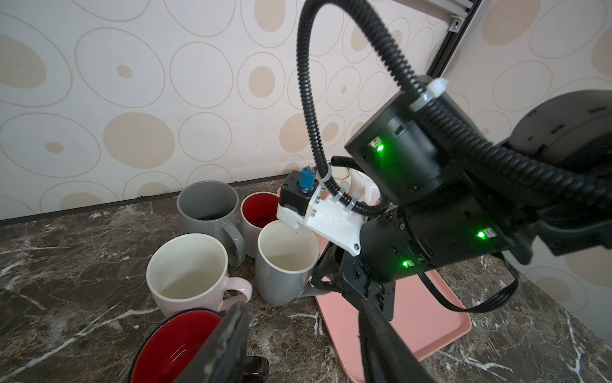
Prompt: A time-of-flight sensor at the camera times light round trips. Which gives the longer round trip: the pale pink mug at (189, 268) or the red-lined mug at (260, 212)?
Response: the red-lined mug

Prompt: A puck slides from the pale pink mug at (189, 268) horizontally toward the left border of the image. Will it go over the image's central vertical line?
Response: no

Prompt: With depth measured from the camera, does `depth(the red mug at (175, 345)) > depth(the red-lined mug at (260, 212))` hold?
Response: no

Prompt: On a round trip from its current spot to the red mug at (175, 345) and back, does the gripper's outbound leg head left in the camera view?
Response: yes

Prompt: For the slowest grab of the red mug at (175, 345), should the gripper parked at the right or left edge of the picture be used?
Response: right

